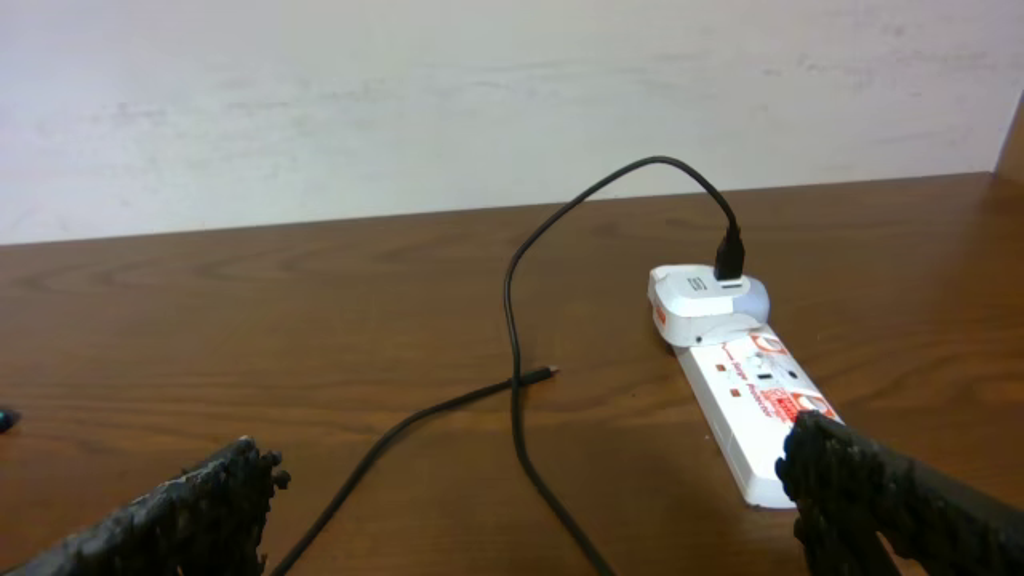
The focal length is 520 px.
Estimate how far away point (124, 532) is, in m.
0.064
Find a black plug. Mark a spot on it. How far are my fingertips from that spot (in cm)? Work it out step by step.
Where the fingertips would meet: pixel (505, 476), depth ≈ 9.5 cm
Black plug: pixel (730, 255), depth ≈ 33.4 cm
Forward = object depth - fingertip depth = 33.4 - 9.5 = 23.9 cm
Right of the fingertips ≈ 14.4 cm
Down from the fingertips ≈ -5.5 cm
Total distance = √(forward² + right² + down²) = √(23.9² + 14.4² + (-5.5)²) = 28.4 cm
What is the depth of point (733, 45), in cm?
52.6
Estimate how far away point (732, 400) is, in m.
0.289
